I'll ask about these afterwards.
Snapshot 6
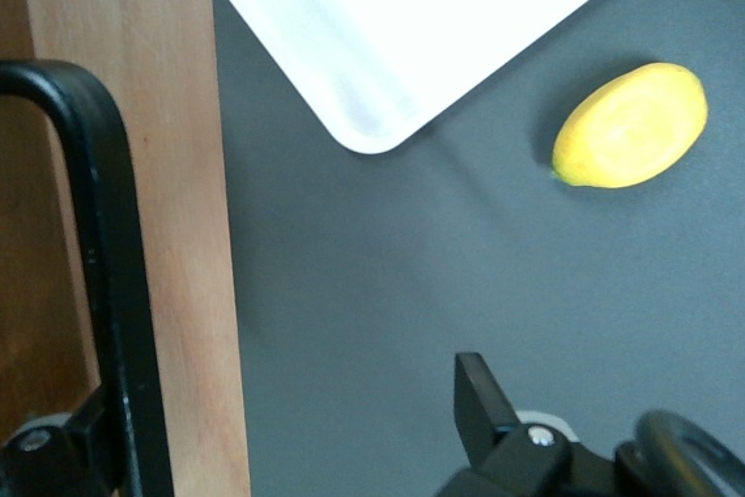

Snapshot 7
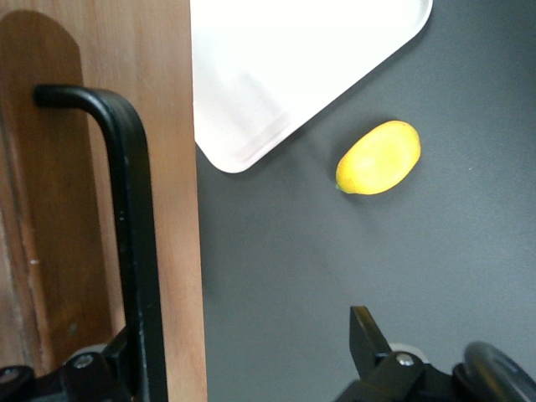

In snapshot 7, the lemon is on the right.
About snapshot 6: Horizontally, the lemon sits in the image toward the right.
